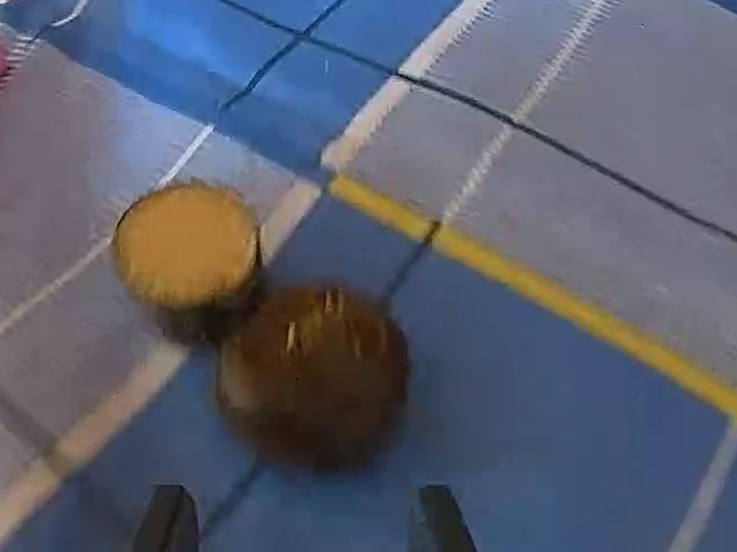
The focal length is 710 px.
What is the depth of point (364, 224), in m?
0.191
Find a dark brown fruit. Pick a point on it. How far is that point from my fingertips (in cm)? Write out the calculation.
Where the fingertips would meet: pixel (307, 510), depth: about 12.9 cm
Dark brown fruit: pixel (312, 376), depth: about 15.2 cm
Ahead = object depth - fingertip depth = 15.2 - 12.9 = 2.3 cm
Right of the fingertips: about 0.1 cm
Down from the fingertips: about -2.3 cm
Total distance = sqrt(ahead^2 + right^2 + down^2) = sqrt(2.3^2 + 0.1^2 + (-2.3)^2) = 3.3 cm
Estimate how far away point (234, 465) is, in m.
0.166
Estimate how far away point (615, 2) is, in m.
0.220
